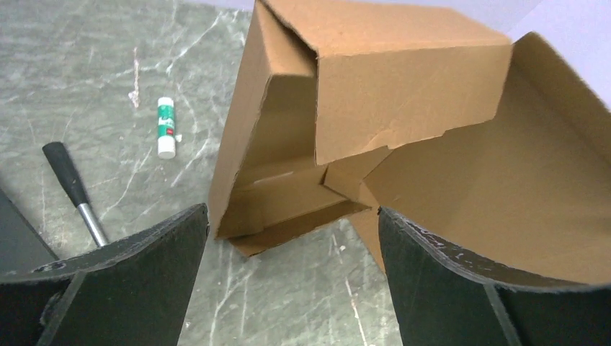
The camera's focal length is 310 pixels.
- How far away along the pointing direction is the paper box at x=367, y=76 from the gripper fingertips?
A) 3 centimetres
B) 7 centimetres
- B) 7 centimetres
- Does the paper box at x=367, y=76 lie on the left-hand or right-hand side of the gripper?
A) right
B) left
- A) right
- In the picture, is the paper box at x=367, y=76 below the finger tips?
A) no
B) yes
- A) no
